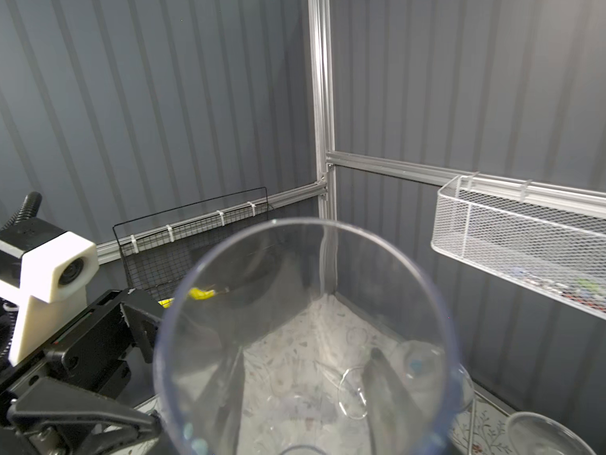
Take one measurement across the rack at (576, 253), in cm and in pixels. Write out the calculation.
Actual size ≈ 13.4 cm
Endpoints: (558, 300), (592, 215)
Size in the image = √((592 - 558)² + (300 - 215)²) = 92 px
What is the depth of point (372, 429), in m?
0.083
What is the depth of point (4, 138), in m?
0.453
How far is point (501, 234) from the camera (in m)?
0.426
